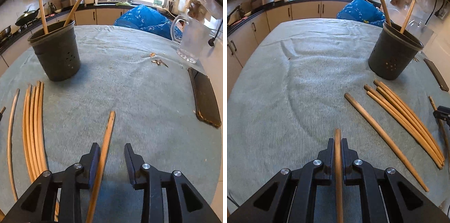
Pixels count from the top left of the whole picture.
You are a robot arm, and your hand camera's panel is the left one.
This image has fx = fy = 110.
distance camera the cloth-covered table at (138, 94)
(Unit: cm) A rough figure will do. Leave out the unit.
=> 16
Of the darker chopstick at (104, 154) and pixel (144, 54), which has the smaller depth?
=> darker chopstick at (104, 154)
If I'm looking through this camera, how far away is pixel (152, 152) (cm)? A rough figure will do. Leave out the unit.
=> 12
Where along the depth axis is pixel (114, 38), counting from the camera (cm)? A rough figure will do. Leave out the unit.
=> 27
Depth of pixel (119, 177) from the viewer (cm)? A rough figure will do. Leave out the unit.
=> 11
